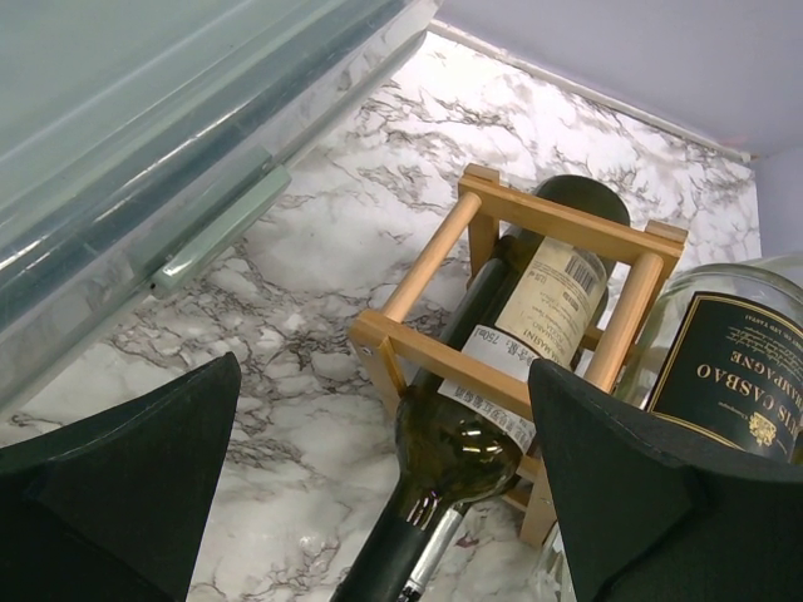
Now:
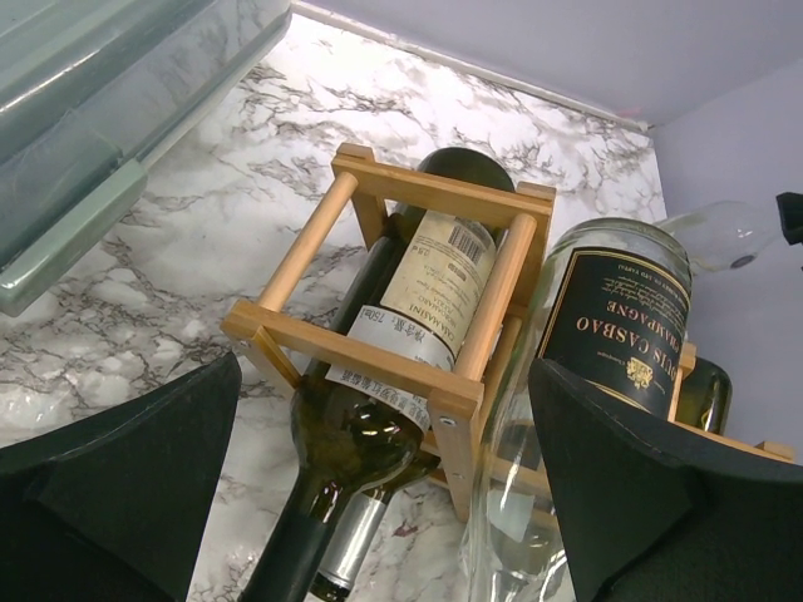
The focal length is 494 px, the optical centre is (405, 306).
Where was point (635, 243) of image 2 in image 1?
[761, 293]
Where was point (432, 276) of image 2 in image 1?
[547, 303]
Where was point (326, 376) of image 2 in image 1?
[439, 390]
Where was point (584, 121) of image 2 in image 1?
[684, 147]
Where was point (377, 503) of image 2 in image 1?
[454, 514]
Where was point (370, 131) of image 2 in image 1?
[474, 144]
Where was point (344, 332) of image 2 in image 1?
[458, 349]
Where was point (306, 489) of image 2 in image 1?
[406, 495]
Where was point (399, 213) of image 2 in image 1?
[512, 236]
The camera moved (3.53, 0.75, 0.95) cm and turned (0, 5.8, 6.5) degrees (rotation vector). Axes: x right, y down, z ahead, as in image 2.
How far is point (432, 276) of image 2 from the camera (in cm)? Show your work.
In image 1: (547, 303)
Lens distortion: small
Without the rotation = (547, 303) rotated by (0, -5.8, -6.5) degrees = (493, 290)
Shift in x = 493 - 432 = 61 px
Pixels from centre = 493 - 405 = 88 px
Depth = (focal length · move right - pixels from centre · move ahead) / shift = (494 · 3.53 - 88 · 0.95) / 61 = (1743.82 - 83.6) / 61 = 1660.22 / 61 = 27.2 cm
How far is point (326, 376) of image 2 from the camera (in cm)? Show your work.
In image 1: (439, 390)
Lens distortion: small
Without the rotation = (439, 390) rotated by (0, -5.8, -6.5) degrees = (398, 388)
Shift in x = 398 - 326 = 72 px
Pixels from centre = 398 - 405 = -7 px
Depth = (focal length · move right - pixels from centre · move ahead) / shift = (494 · 3.53 - (-7) · 0.95) / 72 = (1743.82 - (-6.65)) / 72 = 1750.47 / 72 = 24.3 cm
